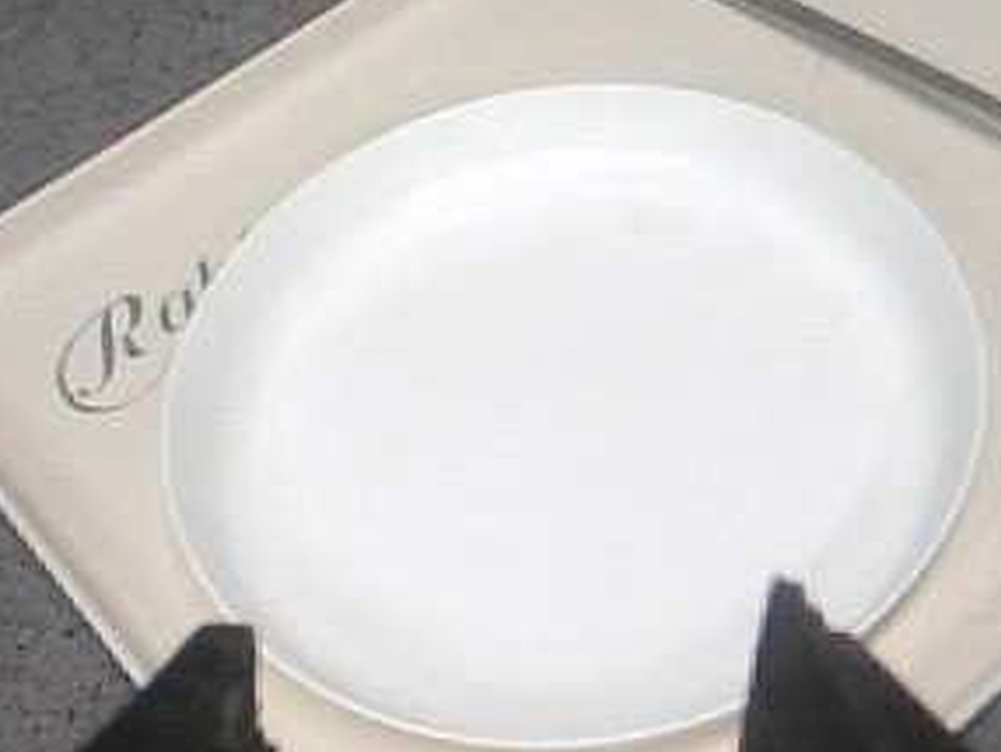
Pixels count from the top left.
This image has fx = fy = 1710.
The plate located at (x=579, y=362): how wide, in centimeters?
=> It's about 18.2 centimeters across.
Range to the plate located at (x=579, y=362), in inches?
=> I'd estimate 16.0 inches.
